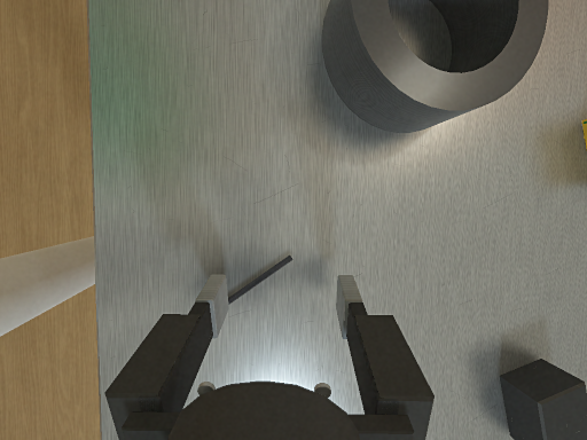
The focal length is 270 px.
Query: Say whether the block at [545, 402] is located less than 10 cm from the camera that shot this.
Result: no
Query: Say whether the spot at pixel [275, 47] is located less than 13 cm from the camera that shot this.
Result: no
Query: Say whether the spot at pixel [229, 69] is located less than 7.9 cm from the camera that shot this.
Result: no
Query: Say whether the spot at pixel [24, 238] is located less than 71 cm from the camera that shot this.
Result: no
